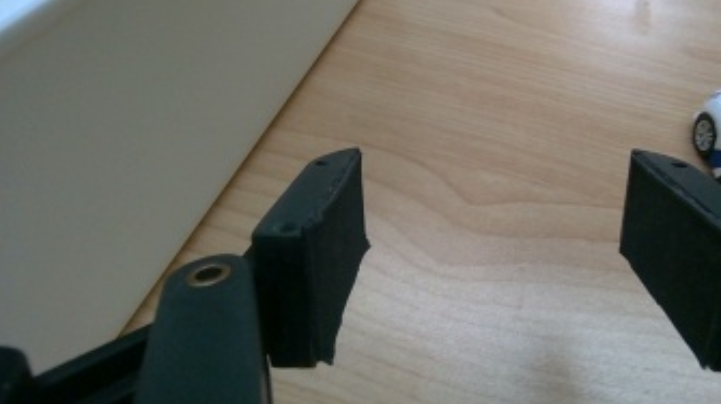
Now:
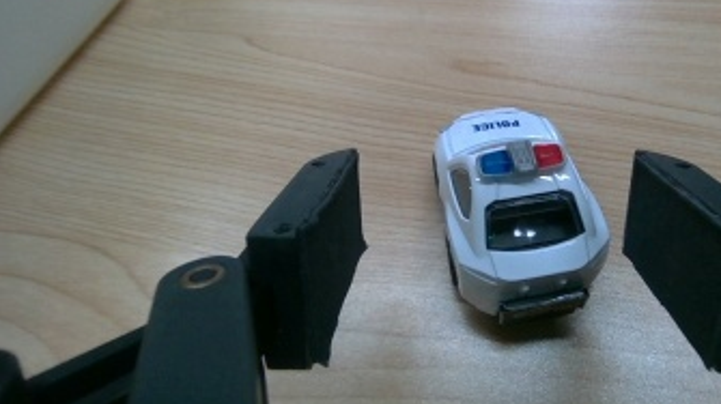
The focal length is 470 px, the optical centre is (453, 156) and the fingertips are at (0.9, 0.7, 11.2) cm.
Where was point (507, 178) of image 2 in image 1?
out of view
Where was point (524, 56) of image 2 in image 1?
out of view
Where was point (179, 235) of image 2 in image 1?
[479, 157]
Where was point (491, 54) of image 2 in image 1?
[716, 45]
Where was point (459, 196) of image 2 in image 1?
out of view
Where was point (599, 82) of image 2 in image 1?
out of view
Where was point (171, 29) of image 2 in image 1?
out of view
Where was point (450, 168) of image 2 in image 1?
out of view
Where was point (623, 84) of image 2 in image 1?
out of view
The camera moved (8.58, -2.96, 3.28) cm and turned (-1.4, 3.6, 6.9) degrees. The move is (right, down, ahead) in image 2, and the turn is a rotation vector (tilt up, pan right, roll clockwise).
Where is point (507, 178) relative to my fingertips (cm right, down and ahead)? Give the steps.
In image 1: out of view, so can't triangulate
Depth by eye ≈ 11.2 cm
Right of the camera = (x - centre x) · depth / focal length = (507 - 453) · 11.2 / 470 = 1.3 cm
Down from the camera = (y - centre y) · depth / focal length = (178 - 156) · 11.2 / 470 = 0.5 cm
From the fingertips = (right, down, depth) - fingertips = (1.3, 0.5, 11.2) - (0.9, 0.7, 11.2) = (0.4, -0.2, 0.0) cm
Between the fingers? yes
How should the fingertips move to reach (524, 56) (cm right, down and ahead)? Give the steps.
In image 1: out of view, so can't triangulate
Depth by eye ≈ 18.7 cm
Right of the camera = (x - centre x) · depth / focal length = (524 - 453) · 18.7 / 470 = 2.8 cm
Down from the camera = (y - centre y) · depth / focal length = (56 - 156) · 18.7 / 470 = -4.0 cm
From the fingertips = (right, down, depth) - fingertips = (2.8, -4.0, 18.7) - (0.9, 0.7, 11.2) = (1.9, -4.7, 7.5) cm
Between the fingers? no
